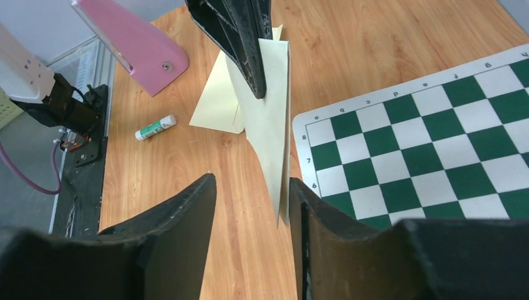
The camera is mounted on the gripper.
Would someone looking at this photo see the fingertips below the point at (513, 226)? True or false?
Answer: False
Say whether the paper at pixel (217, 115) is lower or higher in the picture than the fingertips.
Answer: Higher
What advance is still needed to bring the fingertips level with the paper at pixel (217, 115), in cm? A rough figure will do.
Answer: 27 cm
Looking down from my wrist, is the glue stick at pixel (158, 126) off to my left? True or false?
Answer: True
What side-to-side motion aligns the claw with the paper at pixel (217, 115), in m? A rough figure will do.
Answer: 0.07 m left
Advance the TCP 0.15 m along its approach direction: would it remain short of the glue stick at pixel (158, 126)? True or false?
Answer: True
